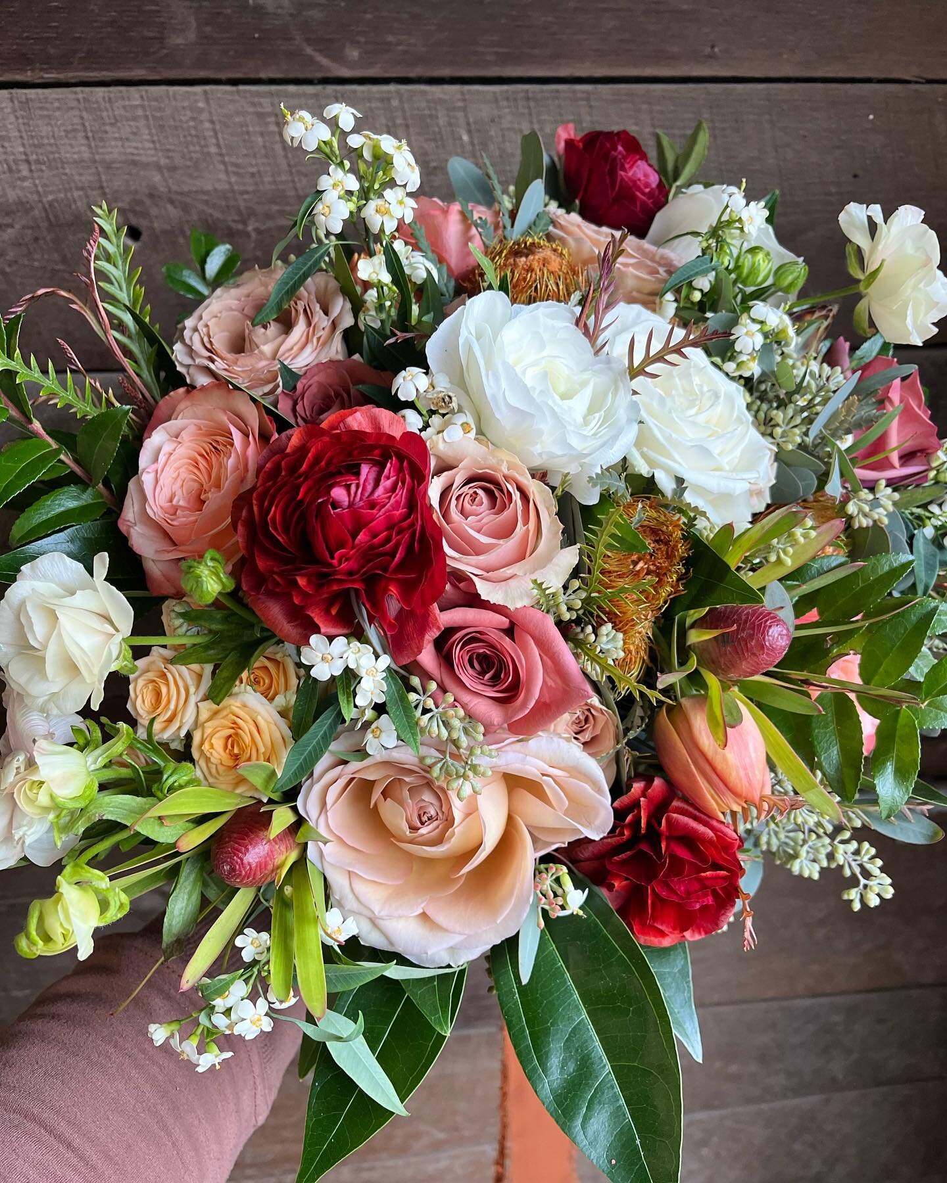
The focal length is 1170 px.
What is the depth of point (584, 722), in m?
0.396
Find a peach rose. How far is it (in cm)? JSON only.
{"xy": [445, 840], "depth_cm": 37.7}
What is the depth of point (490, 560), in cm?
35.0
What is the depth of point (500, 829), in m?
0.382
